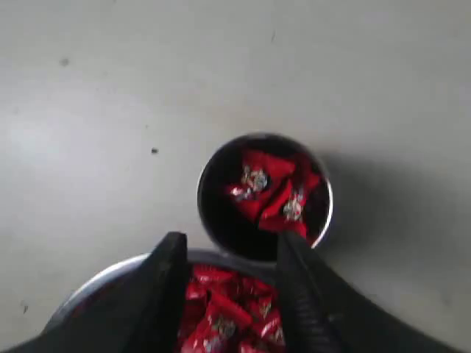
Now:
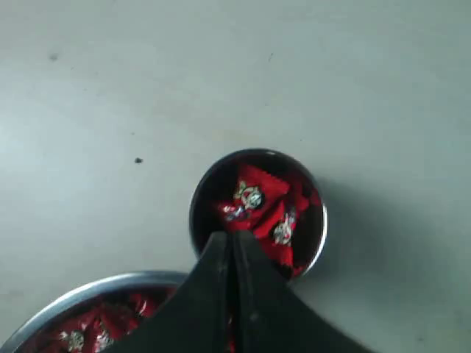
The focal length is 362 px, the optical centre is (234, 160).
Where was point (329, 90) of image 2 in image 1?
[334, 60]
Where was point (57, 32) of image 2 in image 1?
[64, 37]
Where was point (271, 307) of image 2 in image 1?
on the gripper
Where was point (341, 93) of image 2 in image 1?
[347, 62]
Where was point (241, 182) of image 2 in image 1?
[246, 167]
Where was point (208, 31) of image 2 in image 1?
[206, 15]
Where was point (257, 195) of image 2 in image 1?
[263, 178]
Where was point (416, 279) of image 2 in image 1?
[439, 244]
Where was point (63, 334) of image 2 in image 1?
hidden
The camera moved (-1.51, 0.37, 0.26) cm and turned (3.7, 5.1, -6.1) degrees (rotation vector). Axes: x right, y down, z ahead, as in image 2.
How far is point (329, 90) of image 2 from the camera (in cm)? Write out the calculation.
Same point in image 1: (334, 60)
Lens distortion: small
With the camera's turn undone = (334, 60) rotated by (-3.7, -5.1, 6.1) degrees = (307, 96)
Shift in x = 307 - 329 = -22 px
Pixels from centre = 307 - 234 = 73 px
Depth = (focal length * move right - pixels from centre * move ahead) / shift = (362 * (-1.51) - 73 * 0.26) / (-22) = (-546.62 - 18.98) / (-22) = -565.6 / (-22) = 25.7 cm
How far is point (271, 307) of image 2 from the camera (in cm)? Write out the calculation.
Same point in image 1: it moves with the camera, so can't triangulate
Depth ~ 7.4 cm
